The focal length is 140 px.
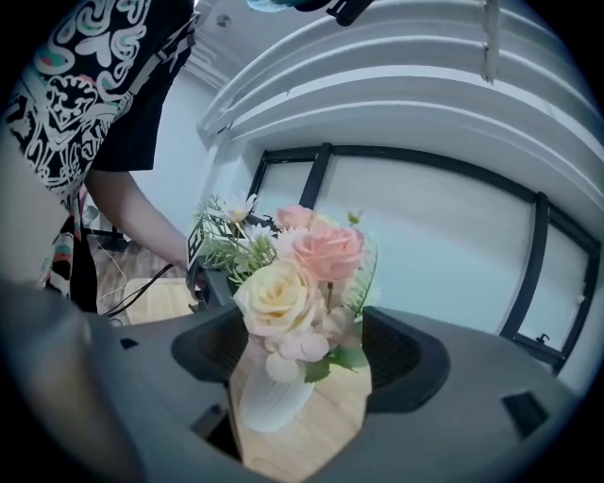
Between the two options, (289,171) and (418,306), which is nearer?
(418,306)

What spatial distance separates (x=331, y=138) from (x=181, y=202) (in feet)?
7.47

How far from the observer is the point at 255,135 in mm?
1353

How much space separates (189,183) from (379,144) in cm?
252.9

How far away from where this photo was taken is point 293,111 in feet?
3.38

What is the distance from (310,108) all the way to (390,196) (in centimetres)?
94.5

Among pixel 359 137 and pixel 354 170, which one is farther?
pixel 354 170

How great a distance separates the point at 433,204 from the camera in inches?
27.40

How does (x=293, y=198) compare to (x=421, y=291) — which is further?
(x=293, y=198)

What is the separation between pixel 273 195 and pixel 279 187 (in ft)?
0.41

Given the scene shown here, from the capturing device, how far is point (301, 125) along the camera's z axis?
954 mm

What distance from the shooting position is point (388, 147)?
838mm

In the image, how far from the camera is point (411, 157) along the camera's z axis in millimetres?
754

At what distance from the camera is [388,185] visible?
878 mm

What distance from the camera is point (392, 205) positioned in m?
0.86

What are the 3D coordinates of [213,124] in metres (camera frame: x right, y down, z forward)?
(-1.223, -1.568, 1.464)

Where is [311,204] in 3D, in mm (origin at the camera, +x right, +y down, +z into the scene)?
(79, -289, 1180)
